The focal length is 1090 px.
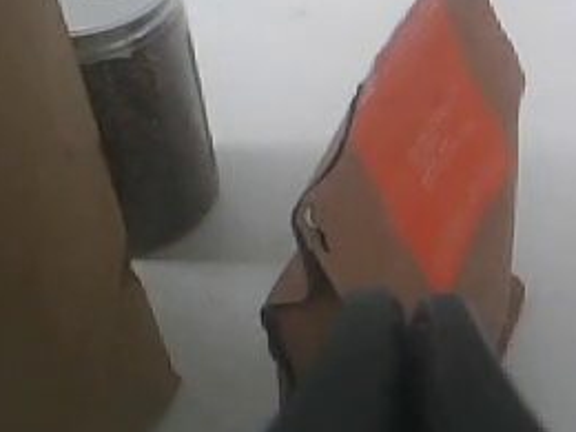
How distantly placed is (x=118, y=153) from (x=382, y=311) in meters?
0.349

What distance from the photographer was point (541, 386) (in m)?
0.418

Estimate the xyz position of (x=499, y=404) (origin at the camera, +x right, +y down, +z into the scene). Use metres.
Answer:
(0.018, 0.016, 0.093)

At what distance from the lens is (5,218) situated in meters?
0.291

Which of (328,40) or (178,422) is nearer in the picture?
(178,422)

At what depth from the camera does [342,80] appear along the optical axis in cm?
56.2

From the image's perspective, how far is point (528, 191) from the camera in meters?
0.491

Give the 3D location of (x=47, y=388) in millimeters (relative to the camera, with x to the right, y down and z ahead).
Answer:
(-68, 49, 334)

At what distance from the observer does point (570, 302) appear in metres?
0.444

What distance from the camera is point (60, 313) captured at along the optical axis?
1.080 feet

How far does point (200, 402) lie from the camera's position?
1.427 ft

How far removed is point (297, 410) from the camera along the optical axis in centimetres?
9.3

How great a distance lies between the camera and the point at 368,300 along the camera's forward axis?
0.378ft

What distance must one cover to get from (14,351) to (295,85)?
11.11 inches

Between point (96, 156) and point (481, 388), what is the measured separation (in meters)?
0.248

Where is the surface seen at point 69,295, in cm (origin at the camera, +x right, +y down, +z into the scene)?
(-6.2, 2.2, 33.2)

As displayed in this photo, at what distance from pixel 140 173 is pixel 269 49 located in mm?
156

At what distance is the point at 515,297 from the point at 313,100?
165mm

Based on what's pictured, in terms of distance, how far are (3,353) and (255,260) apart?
0.606ft
